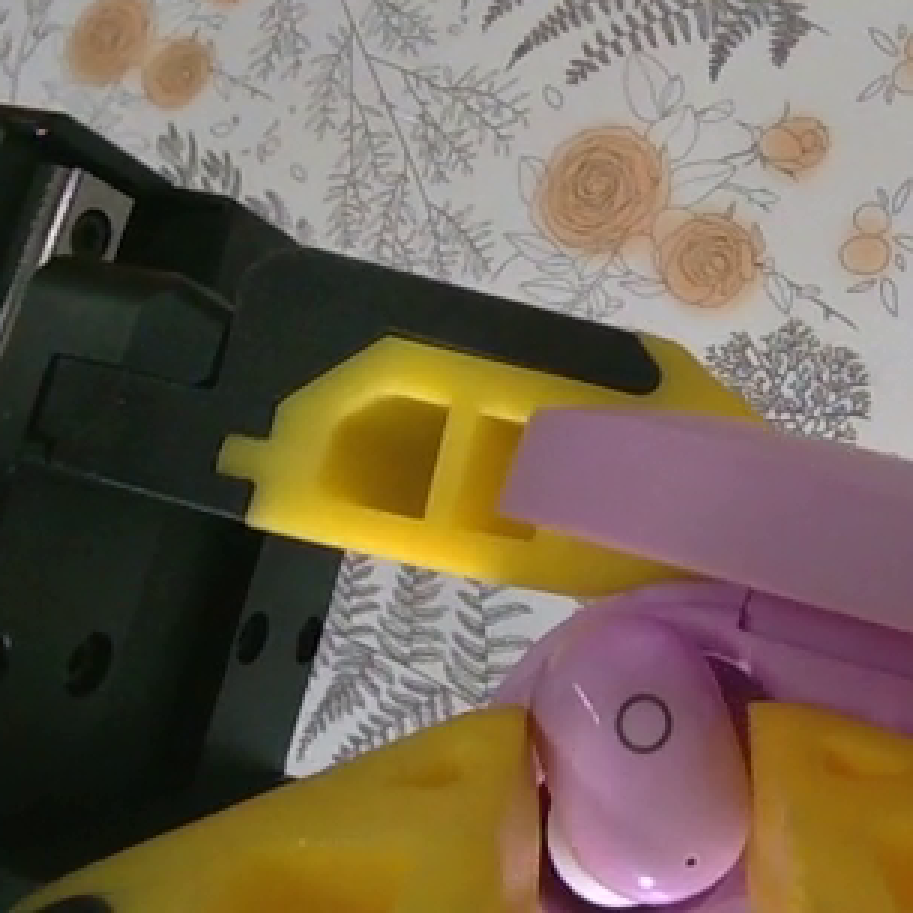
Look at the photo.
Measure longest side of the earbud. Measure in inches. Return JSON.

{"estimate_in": 0.8}

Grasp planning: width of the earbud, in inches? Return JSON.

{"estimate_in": 0.6}

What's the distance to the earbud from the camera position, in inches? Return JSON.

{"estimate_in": 3.3}

